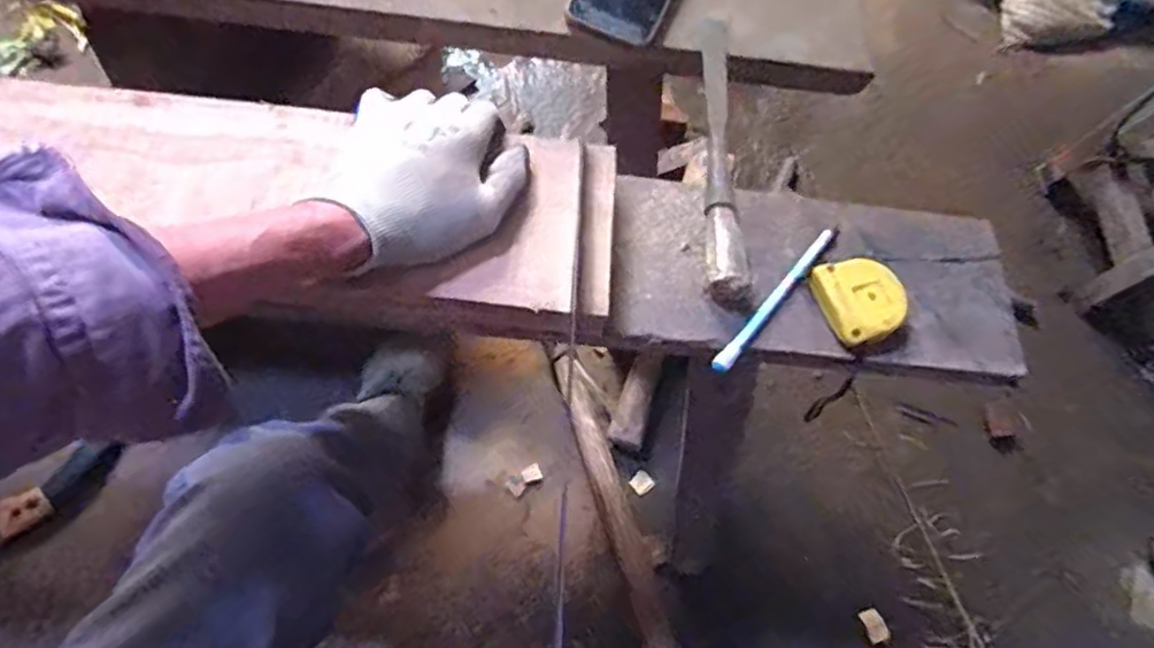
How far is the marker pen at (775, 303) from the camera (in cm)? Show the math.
Edge pixels: (837, 230), (715, 371)
Real size across the view ≈ 13.1 cm
Size in the image = √((837 − 715)² + (371 − 230)²) = 186 px
Focal length ≈ 710 px
Distance = focal length × real size ÷ size in the image = 710 × 13.1 ÷ 186 = 50.0 cm
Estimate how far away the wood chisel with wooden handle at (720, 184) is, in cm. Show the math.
Edge pixels: (703, 19), (732, 307)
Real size across the view ≈ 21.8 cm
Size in the image = √((732 − 703)² + (307 − 19)²) = 289 px
Distance = focal length × real size ÷ size in the image = 710 × 21.8 ÷ 289 = 53.6 cm
